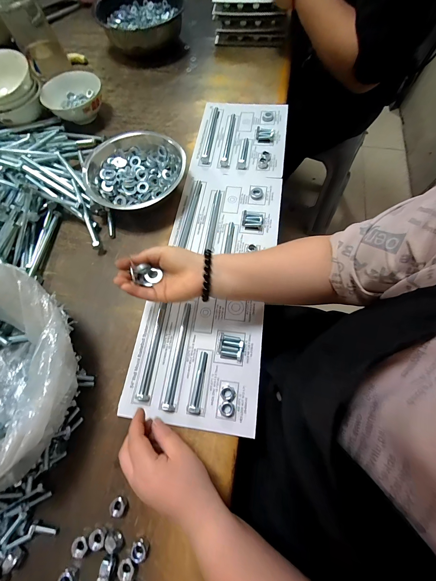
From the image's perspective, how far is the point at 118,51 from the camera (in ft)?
2.253

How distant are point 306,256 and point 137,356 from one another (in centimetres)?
28.1

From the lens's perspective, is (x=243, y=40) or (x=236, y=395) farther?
(x=243, y=40)

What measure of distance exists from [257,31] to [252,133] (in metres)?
0.381

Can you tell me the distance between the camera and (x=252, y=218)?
44.6cm

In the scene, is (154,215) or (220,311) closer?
(220,311)

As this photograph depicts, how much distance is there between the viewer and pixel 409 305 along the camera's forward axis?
7.77 inches

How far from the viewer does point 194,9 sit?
73.4 cm

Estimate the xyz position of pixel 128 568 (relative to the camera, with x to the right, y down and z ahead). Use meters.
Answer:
(-0.100, 0.312, 0.274)

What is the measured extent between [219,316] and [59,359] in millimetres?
217

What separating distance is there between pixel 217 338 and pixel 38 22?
2.527ft

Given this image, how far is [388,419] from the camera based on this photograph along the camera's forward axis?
6.89 inches

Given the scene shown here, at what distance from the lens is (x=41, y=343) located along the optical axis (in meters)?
0.289

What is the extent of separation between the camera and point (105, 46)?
738 mm

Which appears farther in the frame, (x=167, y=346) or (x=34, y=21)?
(x=34, y=21)

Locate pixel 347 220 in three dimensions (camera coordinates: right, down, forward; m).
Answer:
(0.669, -0.362, 1.264)

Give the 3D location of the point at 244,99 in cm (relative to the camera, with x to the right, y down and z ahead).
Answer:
(6.6, -47.9, 61.3)

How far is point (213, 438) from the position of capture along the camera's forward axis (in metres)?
0.326

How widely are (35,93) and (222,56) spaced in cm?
49.0

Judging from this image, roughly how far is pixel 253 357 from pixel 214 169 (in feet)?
1.255

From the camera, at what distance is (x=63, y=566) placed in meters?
0.282

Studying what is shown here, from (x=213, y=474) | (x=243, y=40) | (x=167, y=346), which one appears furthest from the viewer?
(x=243, y=40)

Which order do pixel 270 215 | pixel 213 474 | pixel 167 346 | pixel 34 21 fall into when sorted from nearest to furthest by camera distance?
1. pixel 213 474
2. pixel 167 346
3. pixel 270 215
4. pixel 34 21
